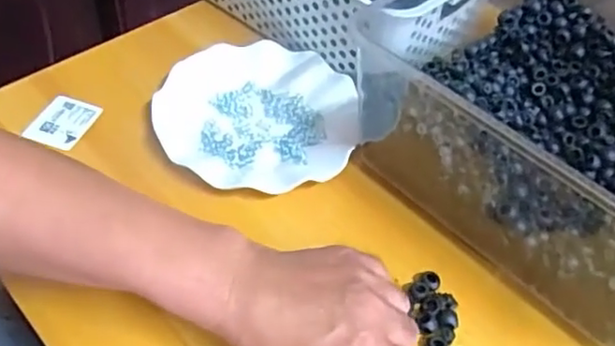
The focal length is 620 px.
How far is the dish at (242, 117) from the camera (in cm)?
57.3
